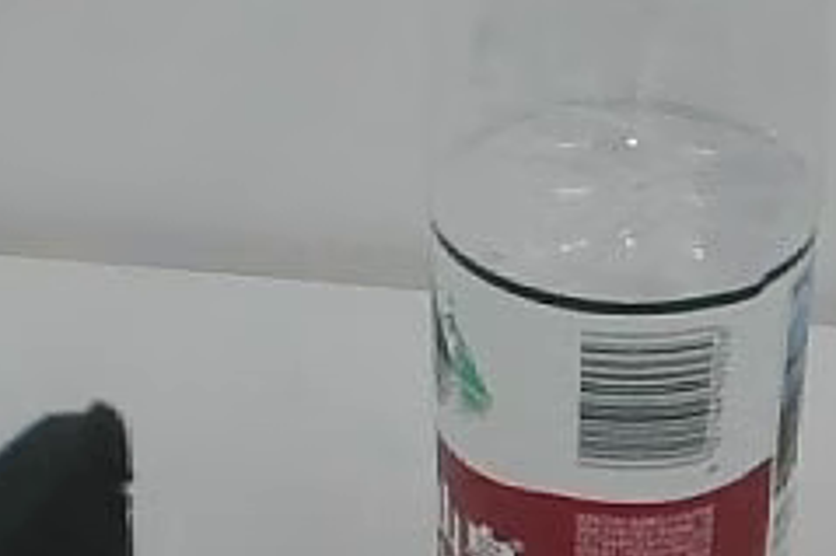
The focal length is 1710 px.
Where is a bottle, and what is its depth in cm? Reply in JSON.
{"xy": [631, 47], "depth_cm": 24.3}
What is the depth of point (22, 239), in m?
0.516
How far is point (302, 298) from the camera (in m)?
0.479
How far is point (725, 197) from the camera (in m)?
0.248
